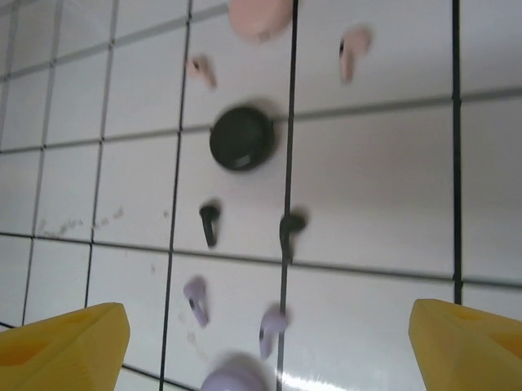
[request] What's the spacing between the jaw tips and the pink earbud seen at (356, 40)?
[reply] 18.4 cm
